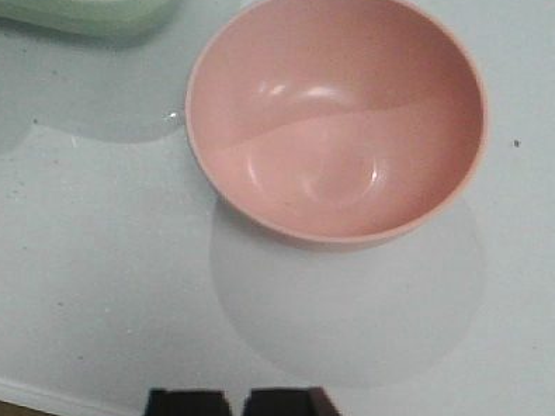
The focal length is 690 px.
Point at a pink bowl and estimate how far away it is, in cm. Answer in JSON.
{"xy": [336, 103], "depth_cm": 36.4}
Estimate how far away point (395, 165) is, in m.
0.35
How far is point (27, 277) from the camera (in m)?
0.35
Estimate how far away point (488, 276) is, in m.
0.34
